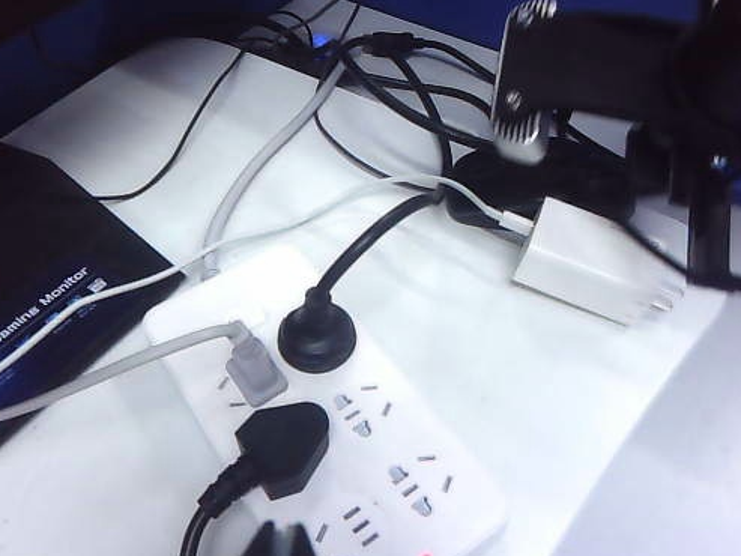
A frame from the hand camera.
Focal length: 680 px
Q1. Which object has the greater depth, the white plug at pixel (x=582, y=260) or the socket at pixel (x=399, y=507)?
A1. The white plug, it's more distant.

